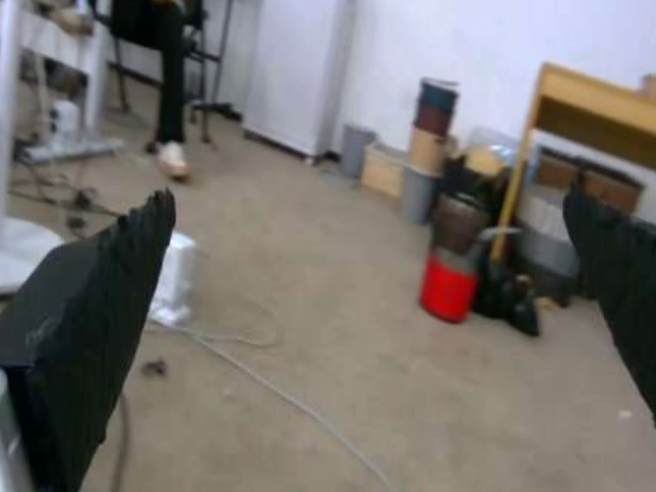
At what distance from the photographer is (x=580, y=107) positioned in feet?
6.478

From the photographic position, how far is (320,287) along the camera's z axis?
1647 millimetres

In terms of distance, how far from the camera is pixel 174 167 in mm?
2082

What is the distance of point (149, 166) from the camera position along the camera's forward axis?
2.147 metres

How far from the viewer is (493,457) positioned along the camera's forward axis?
3.770ft

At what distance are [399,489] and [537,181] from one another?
2.114 meters

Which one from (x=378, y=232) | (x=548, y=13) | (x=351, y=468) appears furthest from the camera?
(x=548, y=13)

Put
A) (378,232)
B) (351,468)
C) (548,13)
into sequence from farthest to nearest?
(548,13), (378,232), (351,468)

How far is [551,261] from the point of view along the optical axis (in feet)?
6.949

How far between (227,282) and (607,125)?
169.2 cm

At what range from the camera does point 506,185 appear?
227.6cm

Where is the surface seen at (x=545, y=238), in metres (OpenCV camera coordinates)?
(0.968, -0.028, 2.112)

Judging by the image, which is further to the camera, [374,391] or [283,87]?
[283,87]

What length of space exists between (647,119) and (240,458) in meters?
1.879

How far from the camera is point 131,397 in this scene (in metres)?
0.981

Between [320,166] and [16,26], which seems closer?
[16,26]

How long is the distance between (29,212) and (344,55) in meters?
2.244

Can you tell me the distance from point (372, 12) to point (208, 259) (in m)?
2.135

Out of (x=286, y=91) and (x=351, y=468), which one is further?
(x=286, y=91)

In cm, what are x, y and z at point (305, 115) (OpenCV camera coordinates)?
(-14.5, -63.9, 308.0)

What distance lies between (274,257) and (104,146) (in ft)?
3.006

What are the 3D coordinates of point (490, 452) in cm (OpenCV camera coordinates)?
(39.0, 37.0, 115.9)

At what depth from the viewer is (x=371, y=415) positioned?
1149mm
